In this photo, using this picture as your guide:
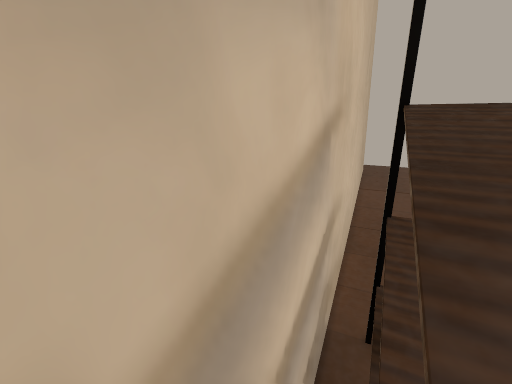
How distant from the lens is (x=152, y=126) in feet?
0.75

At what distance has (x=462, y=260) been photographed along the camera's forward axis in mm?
298

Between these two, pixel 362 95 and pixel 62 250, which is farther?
pixel 362 95

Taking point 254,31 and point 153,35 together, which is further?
point 254,31

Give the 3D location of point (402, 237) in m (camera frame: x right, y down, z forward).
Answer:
(0.529, 0.164, 0.976)

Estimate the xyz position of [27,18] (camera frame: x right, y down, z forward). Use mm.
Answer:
(-121, -92, 144)

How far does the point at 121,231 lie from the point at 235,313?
0.27 meters

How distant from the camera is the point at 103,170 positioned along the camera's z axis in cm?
19.3

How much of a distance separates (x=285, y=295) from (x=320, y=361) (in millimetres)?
1048

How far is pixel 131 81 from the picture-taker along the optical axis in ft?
0.68

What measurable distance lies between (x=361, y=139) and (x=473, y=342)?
2.50 m

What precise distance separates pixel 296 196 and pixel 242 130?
332 millimetres

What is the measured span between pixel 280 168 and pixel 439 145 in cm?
34.5

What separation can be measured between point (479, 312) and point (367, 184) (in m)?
2.98

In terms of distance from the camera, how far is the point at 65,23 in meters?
0.16

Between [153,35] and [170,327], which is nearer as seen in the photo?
[153,35]

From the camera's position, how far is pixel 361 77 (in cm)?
185.1

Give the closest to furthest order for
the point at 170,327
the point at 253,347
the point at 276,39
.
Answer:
the point at 170,327, the point at 276,39, the point at 253,347

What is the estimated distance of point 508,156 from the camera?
0.49 metres

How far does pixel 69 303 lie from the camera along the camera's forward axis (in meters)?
0.18

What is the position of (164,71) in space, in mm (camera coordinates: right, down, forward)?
(-79, -105, 235)

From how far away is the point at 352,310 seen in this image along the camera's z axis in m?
1.70

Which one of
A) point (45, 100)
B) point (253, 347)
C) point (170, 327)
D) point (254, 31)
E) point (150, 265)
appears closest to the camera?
point (45, 100)
